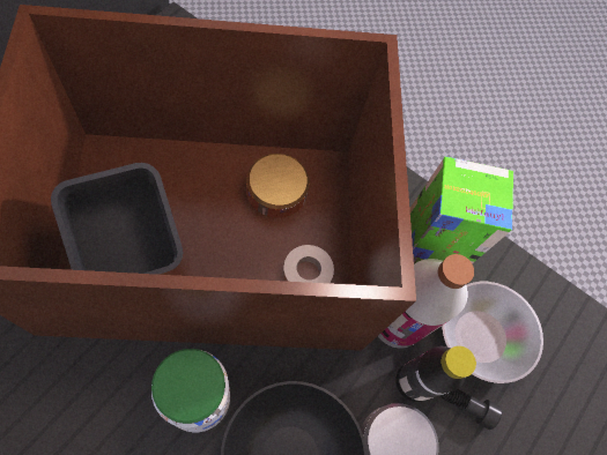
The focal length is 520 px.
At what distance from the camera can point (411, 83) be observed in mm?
1966

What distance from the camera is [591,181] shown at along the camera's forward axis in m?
1.870

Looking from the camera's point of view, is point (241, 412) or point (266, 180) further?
point (266, 180)

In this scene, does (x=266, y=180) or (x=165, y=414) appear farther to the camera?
(x=266, y=180)

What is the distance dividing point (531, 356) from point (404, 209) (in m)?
0.296

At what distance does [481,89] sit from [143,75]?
1.654 metres

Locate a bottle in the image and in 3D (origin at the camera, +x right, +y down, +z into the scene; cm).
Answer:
[435,373], at (13.4, 14.9, 53.0)

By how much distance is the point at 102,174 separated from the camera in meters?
0.499

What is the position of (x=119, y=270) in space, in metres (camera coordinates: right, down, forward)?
(-0.203, 0.048, 0.565)

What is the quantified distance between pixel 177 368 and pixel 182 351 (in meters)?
0.017

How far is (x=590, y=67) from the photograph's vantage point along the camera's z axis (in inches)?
82.52

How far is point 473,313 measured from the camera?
681 mm

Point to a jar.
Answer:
(191,390)

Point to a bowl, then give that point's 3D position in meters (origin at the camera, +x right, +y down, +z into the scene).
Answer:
(497, 333), at (0.249, 0.136, 0.674)

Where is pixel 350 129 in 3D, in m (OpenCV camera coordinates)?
(0.064, -0.133, 0.714)

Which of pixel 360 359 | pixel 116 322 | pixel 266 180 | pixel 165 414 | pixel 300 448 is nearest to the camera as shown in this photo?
pixel 165 414

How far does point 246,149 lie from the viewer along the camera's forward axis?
2.452 ft

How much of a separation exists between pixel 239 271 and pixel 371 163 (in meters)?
0.218

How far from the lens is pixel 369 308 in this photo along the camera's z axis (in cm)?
47.5

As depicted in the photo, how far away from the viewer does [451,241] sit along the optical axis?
55.7 centimetres
